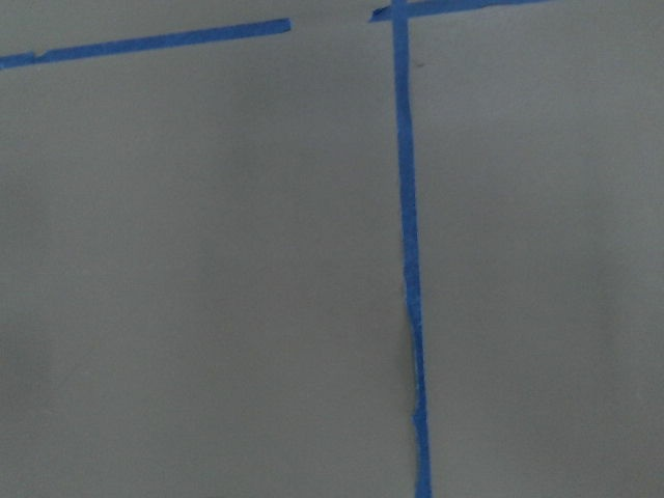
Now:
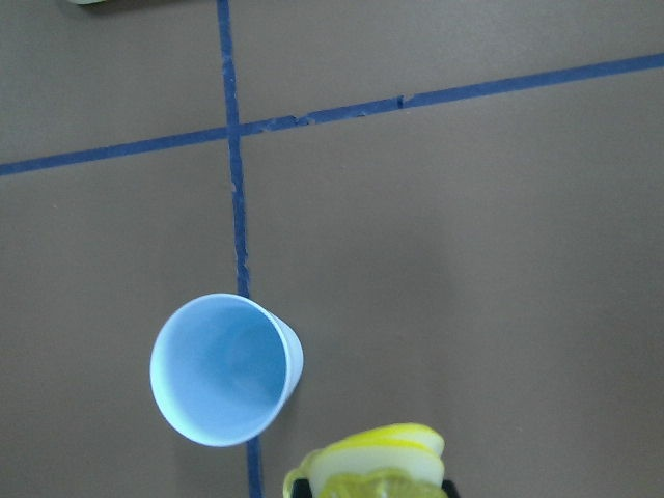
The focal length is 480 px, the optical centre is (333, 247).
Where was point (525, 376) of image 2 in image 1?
[97, 327]
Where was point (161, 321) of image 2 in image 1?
out of view
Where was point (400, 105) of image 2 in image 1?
[33, 60]
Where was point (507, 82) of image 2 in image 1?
[127, 41]
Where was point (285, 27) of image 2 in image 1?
out of view
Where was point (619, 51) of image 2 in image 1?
[231, 14]
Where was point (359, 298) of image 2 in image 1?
out of view
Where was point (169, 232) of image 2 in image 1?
out of view
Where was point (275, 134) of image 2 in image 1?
out of view
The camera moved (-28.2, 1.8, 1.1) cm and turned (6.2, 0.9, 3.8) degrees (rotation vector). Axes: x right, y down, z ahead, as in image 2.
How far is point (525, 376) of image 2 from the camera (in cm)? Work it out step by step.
Same point in image 1: (97, 327)
Lens distortion: small
With the camera's turn undone = (97, 327) rotated by (-6.2, -0.9, -3.8) degrees = (89, 399)
Disparity in x = 89 - 525 = -436 px
Pixels from centre = 89 - 333 = -244 px
Depth = (focal length * move right - pixels from centre * move ahead) / disparity = (480 * (-28.2) - (-244) * 1.1) / (-436) = (-13536 - (-268.4)) / (-436) = -13267.6 / (-436) = 30.4 cm
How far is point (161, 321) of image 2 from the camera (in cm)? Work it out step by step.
Same point in image 1: out of view, so can't triangulate
Depth ≈ 34.9 cm
